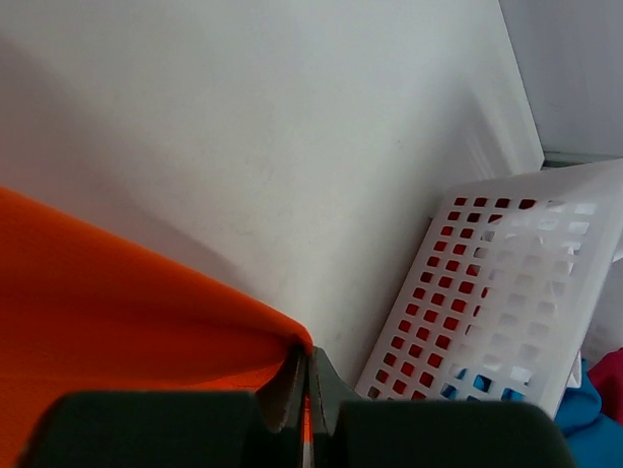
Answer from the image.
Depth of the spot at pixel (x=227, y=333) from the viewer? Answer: 0.136 m
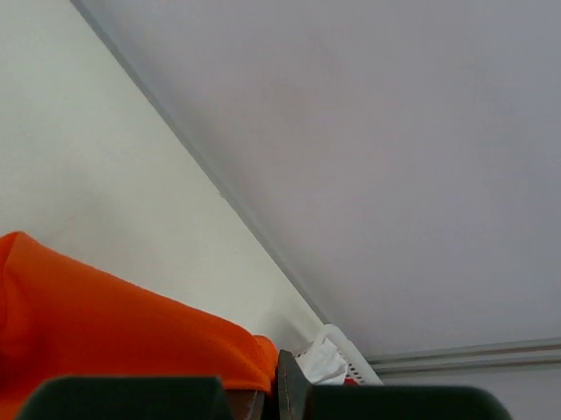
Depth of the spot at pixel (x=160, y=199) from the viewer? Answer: 0.460 m
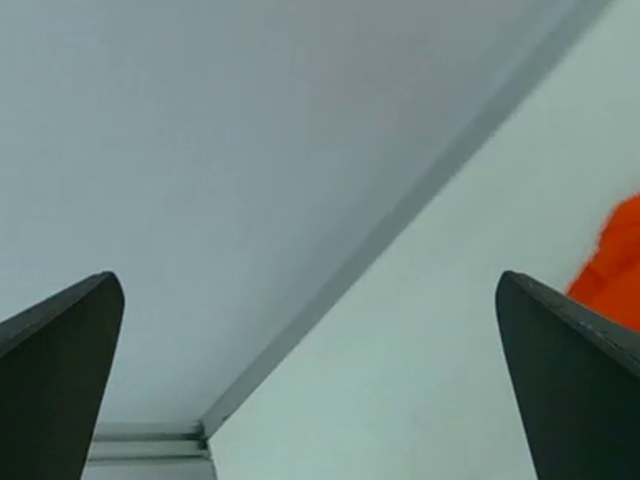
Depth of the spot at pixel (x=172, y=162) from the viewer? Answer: 0.388 m
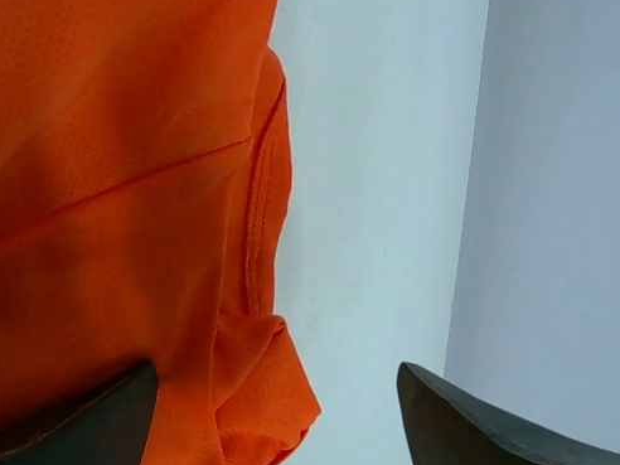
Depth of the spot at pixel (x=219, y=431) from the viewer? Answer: 0.167 m
